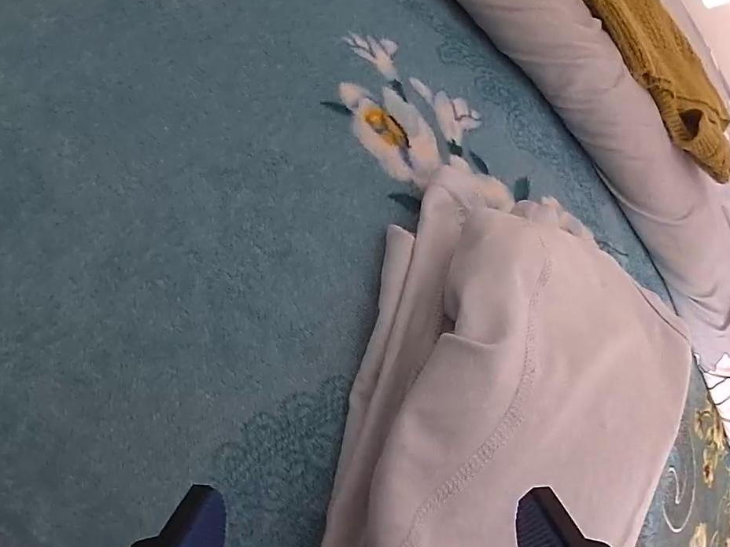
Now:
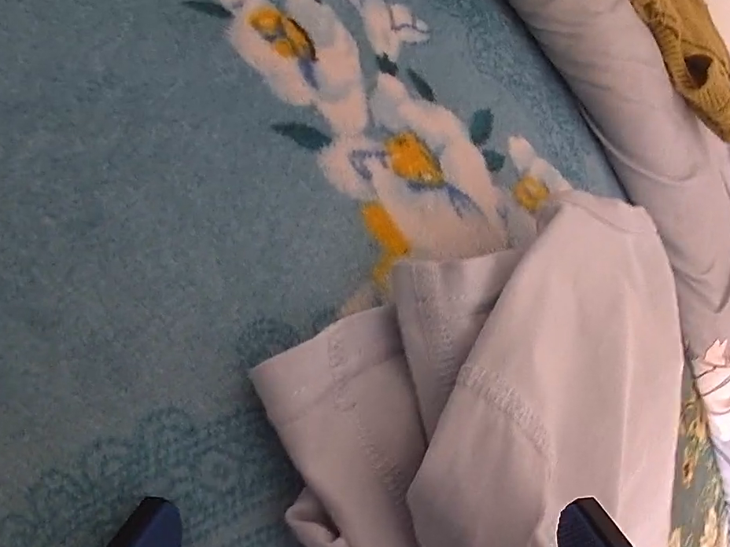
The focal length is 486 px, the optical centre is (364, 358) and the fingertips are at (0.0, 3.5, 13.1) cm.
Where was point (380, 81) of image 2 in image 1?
[451, 161]
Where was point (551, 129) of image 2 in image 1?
[573, 187]
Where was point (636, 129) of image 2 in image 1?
[641, 181]
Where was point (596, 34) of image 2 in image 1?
[604, 107]
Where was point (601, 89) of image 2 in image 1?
[611, 152]
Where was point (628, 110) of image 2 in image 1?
[633, 166]
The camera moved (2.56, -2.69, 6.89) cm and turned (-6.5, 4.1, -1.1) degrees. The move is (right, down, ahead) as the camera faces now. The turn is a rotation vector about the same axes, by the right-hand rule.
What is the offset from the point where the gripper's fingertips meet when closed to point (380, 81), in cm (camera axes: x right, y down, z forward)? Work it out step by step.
Match in image 1: (451, 161)
Lens distortion: too large to triangulate
Depth by eye ~ 16.0 cm
Right of the camera ~ 0.6 cm
Down from the camera ~ -10.4 cm
Offset = (right, down, depth) - fingertips = (0.6, -10.4, 16.0) - (0.0, 3.5, 13.1) = (0.6, -13.9, 2.9) cm
Between the fingers? no
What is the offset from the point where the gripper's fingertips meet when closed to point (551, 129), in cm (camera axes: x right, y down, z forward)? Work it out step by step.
Match in image 1: (573, 187)
Lens distortion: too large to triangulate
Depth by eye ~ 22.7 cm
Right of the camera ~ 10.0 cm
Down from the camera ~ -12.4 cm
Offset = (right, down, depth) - fingertips = (10.0, -12.4, 22.7) - (0.0, 3.5, 13.1) = (10.0, -15.9, 9.6) cm
Between the fingers? no
